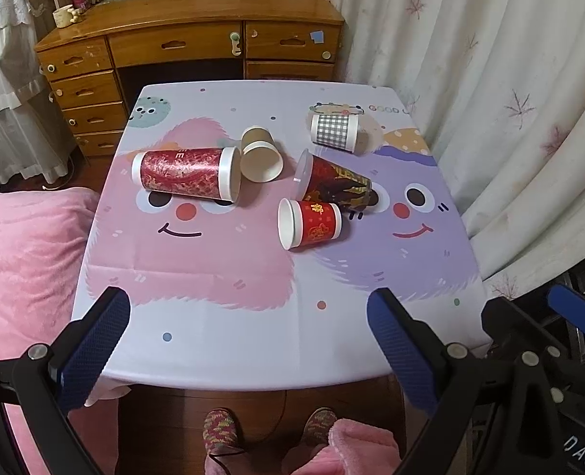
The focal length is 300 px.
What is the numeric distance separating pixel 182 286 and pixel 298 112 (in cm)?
50.6

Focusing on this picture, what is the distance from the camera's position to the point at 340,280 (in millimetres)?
469

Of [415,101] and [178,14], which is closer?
[415,101]

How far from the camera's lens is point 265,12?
36.35 inches

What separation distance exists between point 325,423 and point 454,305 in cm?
68.3

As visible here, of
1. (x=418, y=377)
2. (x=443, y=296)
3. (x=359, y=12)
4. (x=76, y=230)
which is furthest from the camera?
(x=359, y=12)

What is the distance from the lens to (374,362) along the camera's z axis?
0.414 m

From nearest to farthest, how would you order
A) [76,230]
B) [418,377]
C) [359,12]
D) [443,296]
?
[418,377] < [443,296] < [76,230] < [359,12]

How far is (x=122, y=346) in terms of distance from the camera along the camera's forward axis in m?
0.359

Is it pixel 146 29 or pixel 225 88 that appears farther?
pixel 146 29

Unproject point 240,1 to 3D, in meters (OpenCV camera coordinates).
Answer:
(-0.198, -1.045, 0.999)

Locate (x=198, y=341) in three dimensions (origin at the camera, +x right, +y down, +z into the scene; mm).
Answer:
(-127, 150, 388)

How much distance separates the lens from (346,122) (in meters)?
0.573

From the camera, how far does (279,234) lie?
0.473 metres

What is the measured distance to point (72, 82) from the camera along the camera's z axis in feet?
3.273

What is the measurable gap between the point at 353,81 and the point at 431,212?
0.676m

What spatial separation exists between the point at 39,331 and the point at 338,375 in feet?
2.030

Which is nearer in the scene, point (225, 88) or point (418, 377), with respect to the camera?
point (418, 377)

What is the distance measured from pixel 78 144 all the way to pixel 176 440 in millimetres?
1635

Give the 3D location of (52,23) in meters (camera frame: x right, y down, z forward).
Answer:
(-1.259, -1.129, 0.870)

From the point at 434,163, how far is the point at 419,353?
68.2 centimetres

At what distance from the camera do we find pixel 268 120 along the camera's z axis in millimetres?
662

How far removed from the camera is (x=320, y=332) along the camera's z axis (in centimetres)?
42.3
